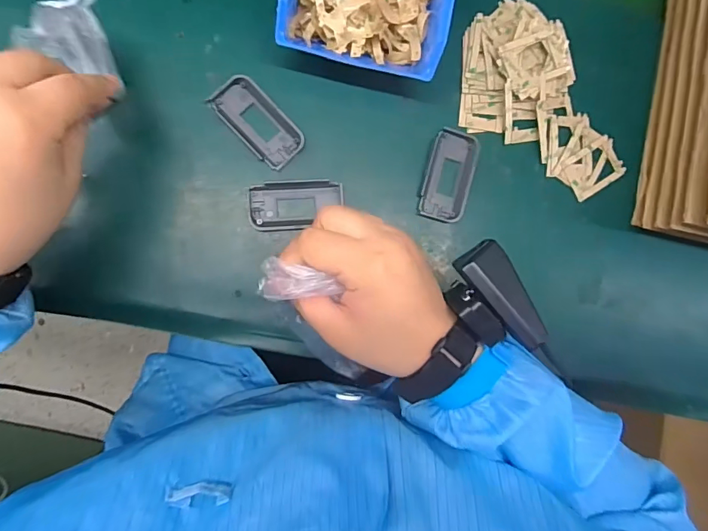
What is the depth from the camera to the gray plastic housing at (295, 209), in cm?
36.5
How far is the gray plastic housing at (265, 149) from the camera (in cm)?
36.0
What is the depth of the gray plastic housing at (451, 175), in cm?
38.4
